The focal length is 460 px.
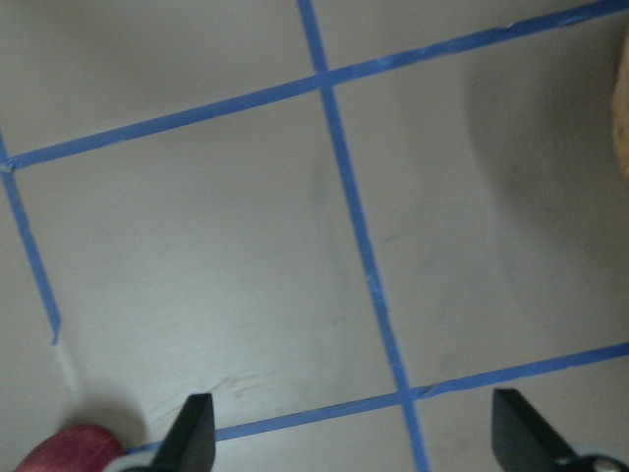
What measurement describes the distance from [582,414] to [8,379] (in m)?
0.44

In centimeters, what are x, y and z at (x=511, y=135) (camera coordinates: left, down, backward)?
(-13.3, -6.9, -31.2)

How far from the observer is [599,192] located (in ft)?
1.03

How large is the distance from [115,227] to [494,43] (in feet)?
0.96

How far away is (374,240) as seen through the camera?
326 millimetres

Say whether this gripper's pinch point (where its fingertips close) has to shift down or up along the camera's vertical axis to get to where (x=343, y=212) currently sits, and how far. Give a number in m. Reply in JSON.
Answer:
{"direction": "up", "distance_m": 0.074}

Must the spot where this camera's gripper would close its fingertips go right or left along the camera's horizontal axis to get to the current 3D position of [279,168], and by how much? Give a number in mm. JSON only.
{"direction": "left", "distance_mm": 38}

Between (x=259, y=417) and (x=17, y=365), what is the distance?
7.62 inches

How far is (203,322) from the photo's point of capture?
1.119 ft

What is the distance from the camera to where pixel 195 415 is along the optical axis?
0.423ft

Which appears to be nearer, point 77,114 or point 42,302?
point 77,114

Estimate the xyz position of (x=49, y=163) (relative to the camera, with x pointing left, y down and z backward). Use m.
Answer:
(0.193, -0.052, -0.330)

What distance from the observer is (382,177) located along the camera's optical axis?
32.0 cm

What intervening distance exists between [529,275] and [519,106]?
11.8 cm

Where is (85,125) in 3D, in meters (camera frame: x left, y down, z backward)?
(0.164, -0.079, -0.325)

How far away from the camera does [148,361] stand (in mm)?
348

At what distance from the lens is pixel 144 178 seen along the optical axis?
1.076 feet

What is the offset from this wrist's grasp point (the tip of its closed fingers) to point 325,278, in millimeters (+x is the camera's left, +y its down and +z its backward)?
(5, -27, -172)

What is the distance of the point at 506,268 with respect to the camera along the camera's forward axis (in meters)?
0.33

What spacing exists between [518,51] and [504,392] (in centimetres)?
25.1

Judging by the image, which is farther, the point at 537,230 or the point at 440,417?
the point at 440,417

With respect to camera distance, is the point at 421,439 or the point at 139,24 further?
the point at 421,439

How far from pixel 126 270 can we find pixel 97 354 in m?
0.07

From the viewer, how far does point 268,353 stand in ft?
1.12

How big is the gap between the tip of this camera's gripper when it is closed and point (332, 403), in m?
0.20
